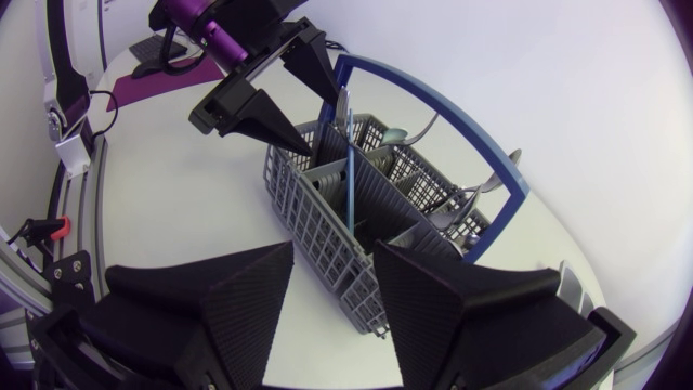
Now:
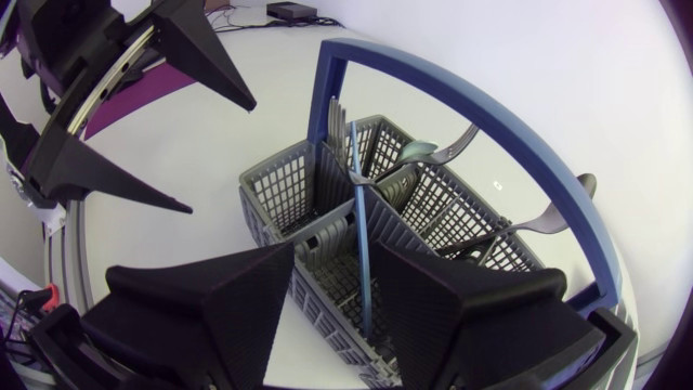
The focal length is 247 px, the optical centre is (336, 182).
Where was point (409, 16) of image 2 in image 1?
[406, 47]
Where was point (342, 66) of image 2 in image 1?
[349, 70]
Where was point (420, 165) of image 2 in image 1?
[395, 149]
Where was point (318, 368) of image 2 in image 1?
[305, 304]
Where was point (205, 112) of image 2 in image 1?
hidden
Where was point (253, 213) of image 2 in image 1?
[276, 160]
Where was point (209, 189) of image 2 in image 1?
[227, 161]
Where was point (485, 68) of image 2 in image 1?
[467, 96]
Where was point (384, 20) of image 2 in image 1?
[384, 48]
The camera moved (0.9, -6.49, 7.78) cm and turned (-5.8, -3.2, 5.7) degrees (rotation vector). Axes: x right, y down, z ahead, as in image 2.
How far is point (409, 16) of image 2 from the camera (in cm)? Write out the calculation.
In image 1: (406, 47)
Lens distortion: too large to triangulate
Estimated depth: about 59.6 cm
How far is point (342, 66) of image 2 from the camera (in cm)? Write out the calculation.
In image 1: (349, 70)
Lens distortion: too large to triangulate
Estimated depth: about 14.3 cm
